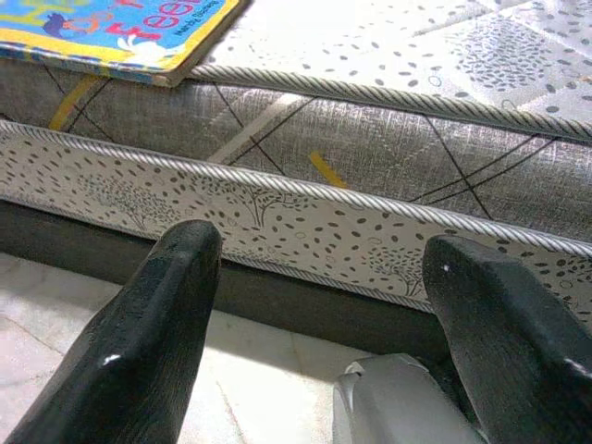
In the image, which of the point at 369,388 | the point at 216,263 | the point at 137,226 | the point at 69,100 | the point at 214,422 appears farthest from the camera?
the point at 214,422

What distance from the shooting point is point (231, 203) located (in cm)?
32.2

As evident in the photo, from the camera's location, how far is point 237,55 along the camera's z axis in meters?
0.273

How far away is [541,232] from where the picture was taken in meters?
0.242

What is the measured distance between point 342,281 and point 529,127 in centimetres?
21.7

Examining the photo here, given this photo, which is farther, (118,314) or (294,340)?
(294,340)

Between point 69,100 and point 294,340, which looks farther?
point 294,340

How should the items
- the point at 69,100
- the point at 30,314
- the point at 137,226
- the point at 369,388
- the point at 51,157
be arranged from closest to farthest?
the point at 369,388, the point at 69,100, the point at 51,157, the point at 137,226, the point at 30,314

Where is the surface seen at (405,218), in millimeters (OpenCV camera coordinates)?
(75, -3, 269)

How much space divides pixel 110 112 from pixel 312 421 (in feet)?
1.432

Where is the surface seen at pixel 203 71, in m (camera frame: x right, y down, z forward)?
(-0.068, -0.106, 0.261)

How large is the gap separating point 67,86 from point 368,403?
315 millimetres

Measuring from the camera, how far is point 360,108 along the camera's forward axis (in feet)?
0.795

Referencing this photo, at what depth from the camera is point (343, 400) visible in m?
0.255

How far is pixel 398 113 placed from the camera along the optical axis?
23.7 centimetres

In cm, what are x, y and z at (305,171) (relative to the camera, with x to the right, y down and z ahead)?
(0.4, -3.8, 27.1)

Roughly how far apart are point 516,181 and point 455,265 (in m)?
0.177

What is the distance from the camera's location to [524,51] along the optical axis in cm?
26.6

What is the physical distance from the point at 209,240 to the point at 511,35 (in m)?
0.300

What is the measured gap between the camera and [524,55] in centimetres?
26.2

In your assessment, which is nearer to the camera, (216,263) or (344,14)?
(216,263)

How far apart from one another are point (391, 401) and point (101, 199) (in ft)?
1.105

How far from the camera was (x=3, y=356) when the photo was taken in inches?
22.51
